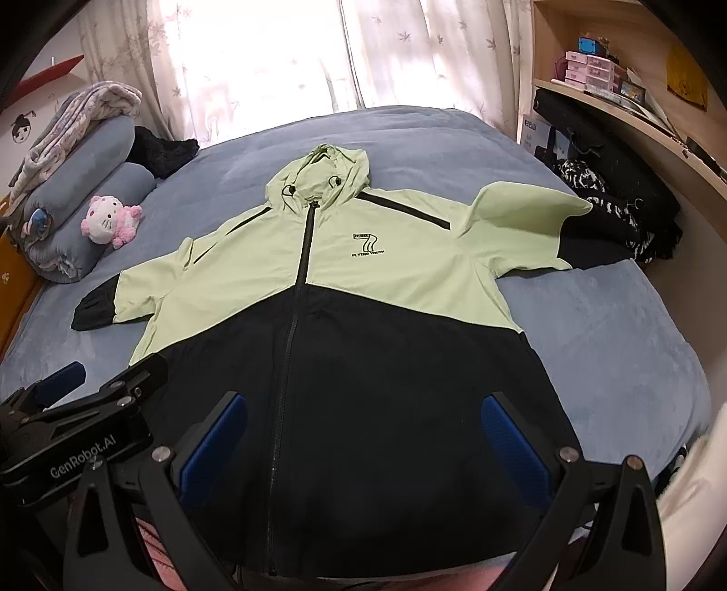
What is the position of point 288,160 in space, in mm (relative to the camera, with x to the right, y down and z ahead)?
(-221, -443, 706)

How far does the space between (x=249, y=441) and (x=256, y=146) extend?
106.4 centimetres

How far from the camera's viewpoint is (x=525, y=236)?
404mm

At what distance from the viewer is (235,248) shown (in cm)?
45.8

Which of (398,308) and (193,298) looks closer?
(398,308)

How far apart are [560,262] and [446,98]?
117.3cm

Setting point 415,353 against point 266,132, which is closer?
point 415,353

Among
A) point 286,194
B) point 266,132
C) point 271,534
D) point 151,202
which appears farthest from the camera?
point 266,132

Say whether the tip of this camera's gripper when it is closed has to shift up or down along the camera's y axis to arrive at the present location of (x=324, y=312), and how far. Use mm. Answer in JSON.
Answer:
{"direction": "up", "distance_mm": 37}

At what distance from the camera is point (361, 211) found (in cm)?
48.5

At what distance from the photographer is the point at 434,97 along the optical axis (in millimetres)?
1017

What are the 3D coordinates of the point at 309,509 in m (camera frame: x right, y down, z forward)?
(-0.044, 0.157, 0.180)

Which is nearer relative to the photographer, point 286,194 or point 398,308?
point 398,308

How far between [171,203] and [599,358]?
1.09 m

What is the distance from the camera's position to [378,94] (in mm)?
1024

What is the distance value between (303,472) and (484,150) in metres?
0.84

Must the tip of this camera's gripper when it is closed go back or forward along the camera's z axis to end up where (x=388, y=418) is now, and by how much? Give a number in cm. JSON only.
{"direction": "forward", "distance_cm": 10.6}

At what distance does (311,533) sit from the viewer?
16.6 cm

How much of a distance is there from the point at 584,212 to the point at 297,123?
118.0cm

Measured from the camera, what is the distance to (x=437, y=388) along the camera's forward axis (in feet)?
0.82

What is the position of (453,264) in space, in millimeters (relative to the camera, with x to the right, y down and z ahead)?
(124, -67, 369)

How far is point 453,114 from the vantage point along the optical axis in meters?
0.91

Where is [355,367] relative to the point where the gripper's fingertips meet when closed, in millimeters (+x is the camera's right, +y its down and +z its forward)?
(-10, 18, 147)

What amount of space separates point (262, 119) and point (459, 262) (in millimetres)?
1311

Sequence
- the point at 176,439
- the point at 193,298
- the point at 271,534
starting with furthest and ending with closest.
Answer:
the point at 193,298, the point at 176,439, the point at 271,534

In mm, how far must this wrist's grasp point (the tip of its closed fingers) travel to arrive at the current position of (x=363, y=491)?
122

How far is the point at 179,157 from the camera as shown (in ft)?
3.03
